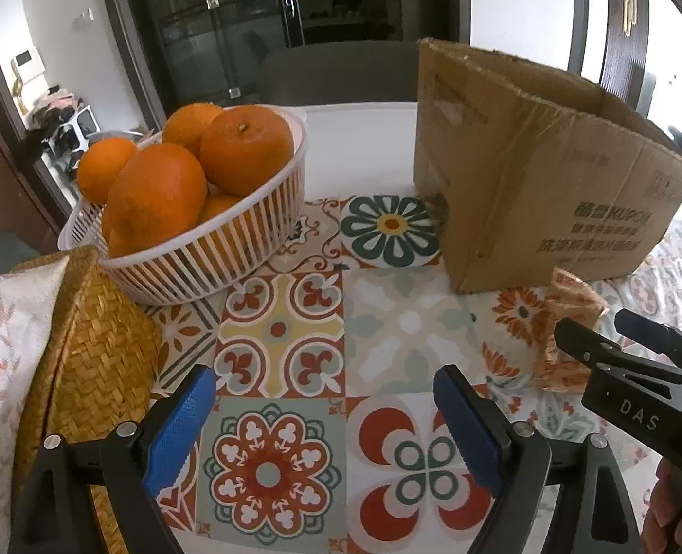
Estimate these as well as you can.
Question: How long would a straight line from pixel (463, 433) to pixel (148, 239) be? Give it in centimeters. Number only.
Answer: 18.4

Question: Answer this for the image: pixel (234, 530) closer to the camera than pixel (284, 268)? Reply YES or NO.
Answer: YES

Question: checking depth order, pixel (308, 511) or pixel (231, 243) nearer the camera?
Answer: pixel (308, 511)

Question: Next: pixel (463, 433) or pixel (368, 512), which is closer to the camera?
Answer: pixel (463, 433)

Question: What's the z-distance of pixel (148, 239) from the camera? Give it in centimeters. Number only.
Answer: 15.0

